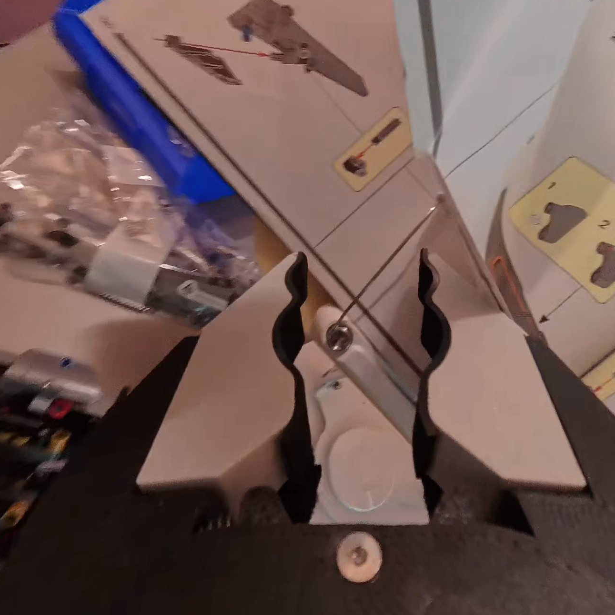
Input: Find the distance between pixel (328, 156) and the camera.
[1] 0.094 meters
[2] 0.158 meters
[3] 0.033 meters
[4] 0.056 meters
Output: 2
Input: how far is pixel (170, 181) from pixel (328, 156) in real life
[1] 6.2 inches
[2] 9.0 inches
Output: 2
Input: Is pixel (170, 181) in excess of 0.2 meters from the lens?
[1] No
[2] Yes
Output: 2
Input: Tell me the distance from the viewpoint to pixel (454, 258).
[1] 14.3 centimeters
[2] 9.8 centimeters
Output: 1
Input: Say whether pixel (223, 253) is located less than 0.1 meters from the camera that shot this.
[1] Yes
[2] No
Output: 2
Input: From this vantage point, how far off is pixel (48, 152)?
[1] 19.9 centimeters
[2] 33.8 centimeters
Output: 2
